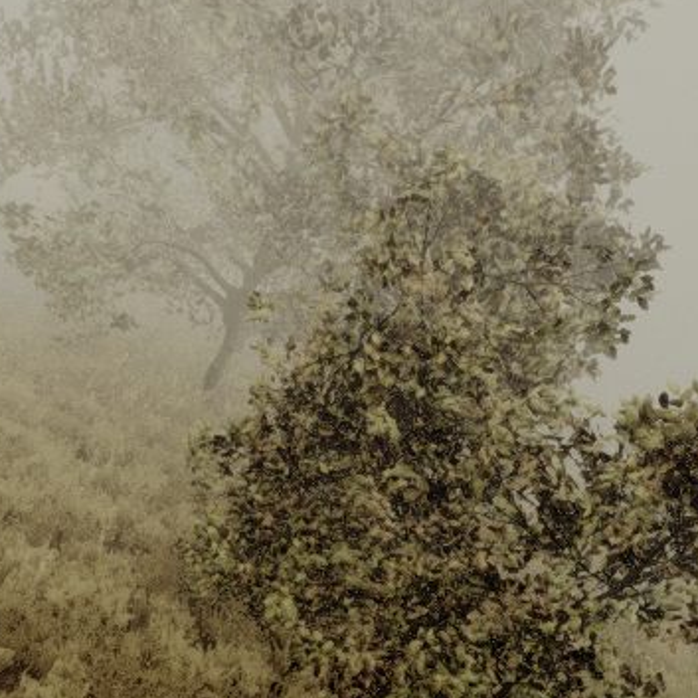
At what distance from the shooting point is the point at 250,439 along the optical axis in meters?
4.21

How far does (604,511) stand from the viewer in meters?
3.12

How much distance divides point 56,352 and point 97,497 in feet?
16.5

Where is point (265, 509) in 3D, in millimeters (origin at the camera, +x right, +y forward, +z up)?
(-585, 4309, -1145)

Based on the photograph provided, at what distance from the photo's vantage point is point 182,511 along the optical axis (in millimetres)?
7302

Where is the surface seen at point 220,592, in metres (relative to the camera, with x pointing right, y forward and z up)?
(-1.12, 5.21, -2.13)

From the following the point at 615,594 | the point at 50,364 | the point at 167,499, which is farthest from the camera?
the point at 50,364

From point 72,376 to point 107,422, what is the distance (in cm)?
137

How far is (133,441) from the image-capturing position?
9021 mm

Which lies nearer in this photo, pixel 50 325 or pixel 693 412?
pixel 693 412

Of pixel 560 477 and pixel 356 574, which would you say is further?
pixel 356 574

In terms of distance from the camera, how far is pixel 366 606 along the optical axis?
4015 millimetres

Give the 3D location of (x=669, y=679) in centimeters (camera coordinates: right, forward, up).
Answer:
(428, 784, -443)

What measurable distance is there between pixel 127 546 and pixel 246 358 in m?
10.5

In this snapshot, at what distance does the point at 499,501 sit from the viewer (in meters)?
3.74

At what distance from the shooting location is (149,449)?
9079mm

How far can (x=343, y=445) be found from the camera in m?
4.60

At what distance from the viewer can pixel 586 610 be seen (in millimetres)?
3329

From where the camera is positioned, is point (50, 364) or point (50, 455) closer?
point (50, 455)

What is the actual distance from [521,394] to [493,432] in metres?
0.50

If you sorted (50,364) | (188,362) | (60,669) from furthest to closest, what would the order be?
(188,362)
(50,364)
(60,669)

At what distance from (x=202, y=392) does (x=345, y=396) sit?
7956 mm

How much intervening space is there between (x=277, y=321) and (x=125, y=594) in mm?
8235
